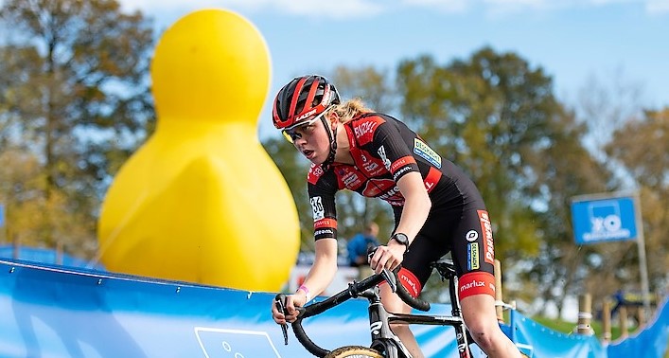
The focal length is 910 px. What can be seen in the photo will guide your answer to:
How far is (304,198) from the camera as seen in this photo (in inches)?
1487

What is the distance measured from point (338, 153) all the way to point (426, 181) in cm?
63

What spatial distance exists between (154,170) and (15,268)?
8.45 meters

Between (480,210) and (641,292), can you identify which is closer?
(480,210)

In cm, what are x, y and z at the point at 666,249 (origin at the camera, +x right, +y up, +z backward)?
(1539, -327, -4203)

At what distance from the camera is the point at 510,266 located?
4212cm

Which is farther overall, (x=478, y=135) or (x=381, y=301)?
(x=478, y=135)

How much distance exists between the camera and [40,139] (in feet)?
119

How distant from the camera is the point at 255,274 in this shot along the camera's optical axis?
1260cm

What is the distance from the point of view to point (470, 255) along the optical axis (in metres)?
5.11

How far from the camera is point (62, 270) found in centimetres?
474

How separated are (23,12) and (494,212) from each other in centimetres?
2204

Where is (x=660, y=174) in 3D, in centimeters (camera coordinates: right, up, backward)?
(1492, 20, -4156)

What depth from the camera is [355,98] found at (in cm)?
523

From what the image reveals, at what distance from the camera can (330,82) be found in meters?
4.80

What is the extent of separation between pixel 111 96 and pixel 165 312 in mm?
37263

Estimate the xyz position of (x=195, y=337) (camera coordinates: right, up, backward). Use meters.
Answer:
(-0.81, -0.93, -5.30)

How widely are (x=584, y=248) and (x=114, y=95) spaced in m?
22.5

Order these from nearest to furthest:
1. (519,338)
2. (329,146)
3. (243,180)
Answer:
(329,146) < (519,338) < (243,180)

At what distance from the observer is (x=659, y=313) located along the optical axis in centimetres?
1090

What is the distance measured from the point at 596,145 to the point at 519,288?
25.0ft

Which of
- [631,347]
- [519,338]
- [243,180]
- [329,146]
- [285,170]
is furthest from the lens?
[285,170]

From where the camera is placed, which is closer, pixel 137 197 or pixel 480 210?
pixel 480 210
